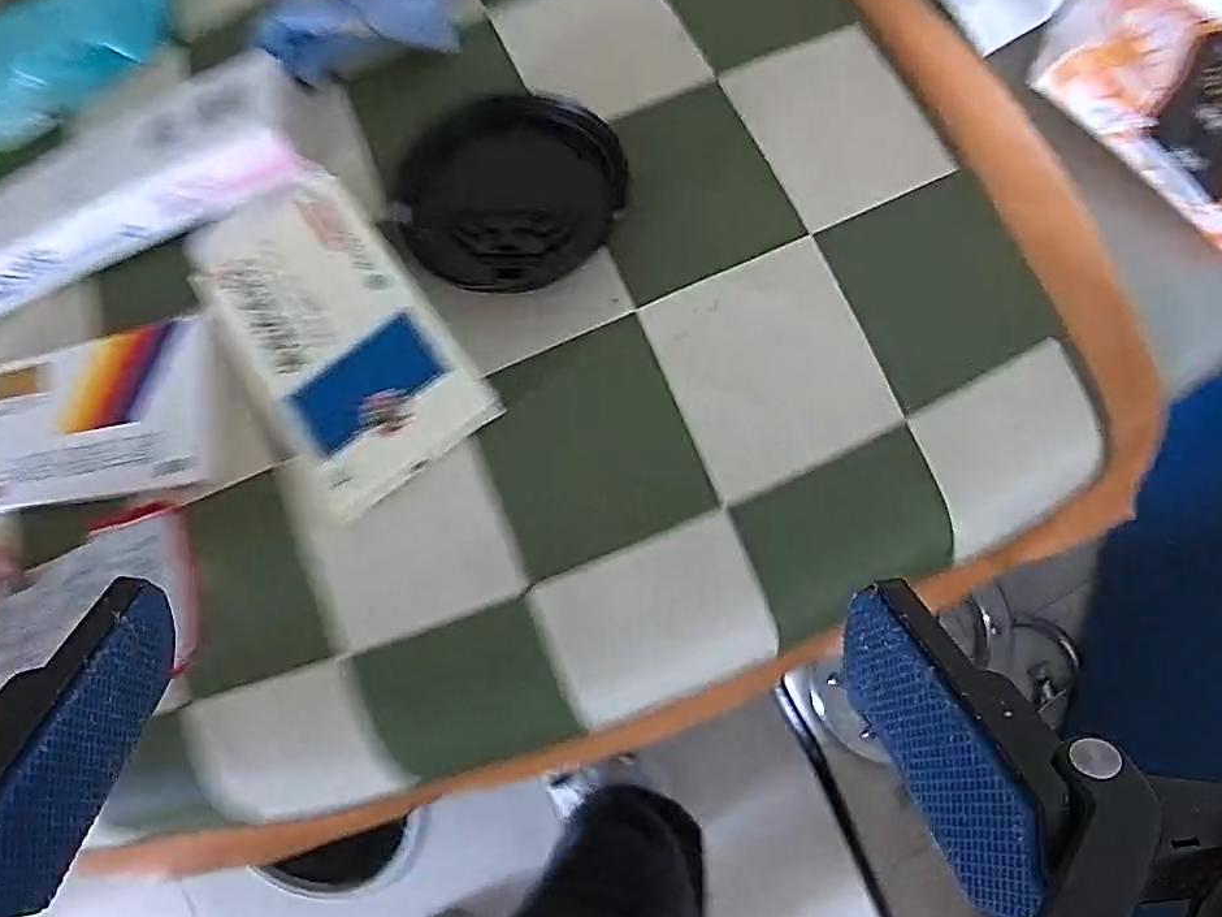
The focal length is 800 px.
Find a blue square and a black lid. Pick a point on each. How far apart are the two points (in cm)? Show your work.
Blue square: at (364, 394), depth ≈ 29.9 cm
Black lid: at (510, 208), depth ≈ 31.6 cm
Difference across the image ≈ 9.1 cm
Depth difference = 31.6 - 29.9 = 1.7 cm
Straight-line distance = √(difference across the image² + depth difference²) = √(9.1² + 1.7²) = 9.3 cm
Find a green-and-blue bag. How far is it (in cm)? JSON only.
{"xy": [35, 72], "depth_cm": 36.2}
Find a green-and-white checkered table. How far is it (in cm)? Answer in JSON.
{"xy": [724, 384], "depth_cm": 28.7}
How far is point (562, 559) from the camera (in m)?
0.28
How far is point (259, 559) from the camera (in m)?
0.30
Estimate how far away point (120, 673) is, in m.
0.10
